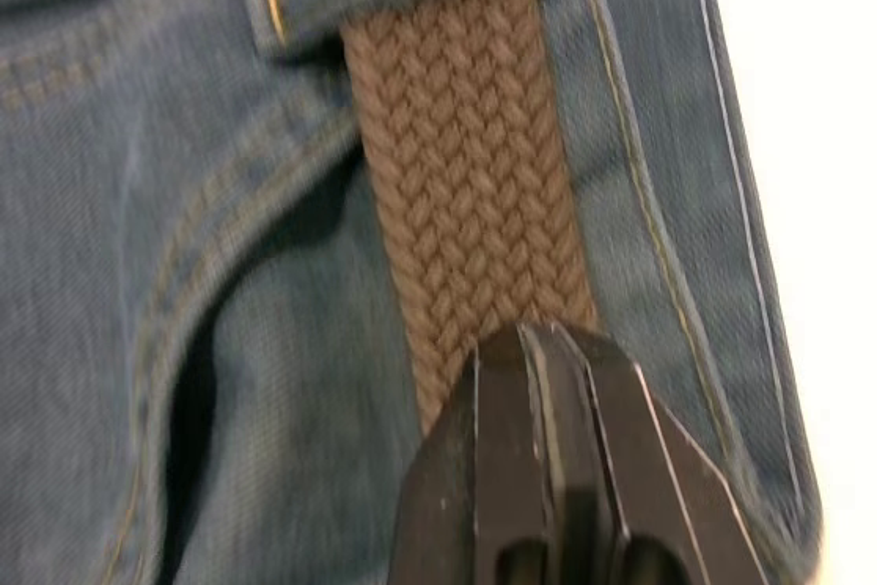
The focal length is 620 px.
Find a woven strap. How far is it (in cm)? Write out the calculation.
Pixel: (451, 80)
Edge pixels: (379, 221), (570, 183)
Size in the image = √((570 − 379)² + (221 − 183)²) = 195 px
Physical size ≈ 3.1 cm
Distance = focal length × physical size / size in the image = 620 × 3.1 / 195 = 9.9 cm
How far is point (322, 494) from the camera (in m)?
0.092
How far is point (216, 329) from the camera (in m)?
0.097
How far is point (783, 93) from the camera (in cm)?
10.7
